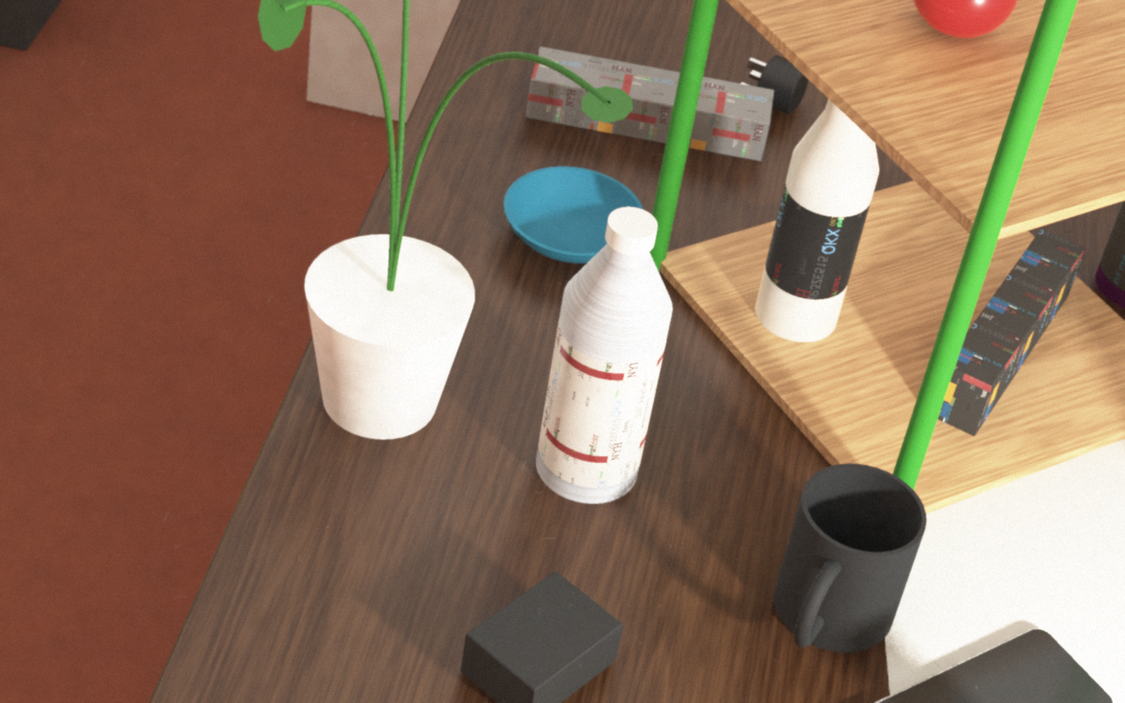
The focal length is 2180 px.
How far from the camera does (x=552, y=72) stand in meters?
1.72

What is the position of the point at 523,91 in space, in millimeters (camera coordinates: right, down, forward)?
(-32, -210, 1755)

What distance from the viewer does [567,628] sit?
1294mm

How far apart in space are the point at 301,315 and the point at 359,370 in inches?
46.70

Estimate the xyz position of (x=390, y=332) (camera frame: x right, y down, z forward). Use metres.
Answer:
(-0.108, -0.012, 1.373)

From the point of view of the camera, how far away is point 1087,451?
1516 millimetres

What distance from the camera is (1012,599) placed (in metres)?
1.40

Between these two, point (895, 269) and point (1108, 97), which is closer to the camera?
point (1108, 97)

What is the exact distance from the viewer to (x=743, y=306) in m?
1.58

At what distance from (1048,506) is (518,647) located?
0.41m

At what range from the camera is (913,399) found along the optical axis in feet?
5.00

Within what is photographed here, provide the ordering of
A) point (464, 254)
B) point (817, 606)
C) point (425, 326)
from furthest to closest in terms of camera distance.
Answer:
point (464, 254) → point (425, 326) → point (817, 606)

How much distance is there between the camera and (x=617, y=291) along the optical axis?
1318 millimetres

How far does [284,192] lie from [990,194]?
1.60 meters

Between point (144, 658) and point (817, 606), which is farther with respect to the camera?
point (144, 658)

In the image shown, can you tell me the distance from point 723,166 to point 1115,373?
348mm

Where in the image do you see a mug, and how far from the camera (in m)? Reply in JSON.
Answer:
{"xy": [842, 578], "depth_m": 1.309}

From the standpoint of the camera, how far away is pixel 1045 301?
154.6cm
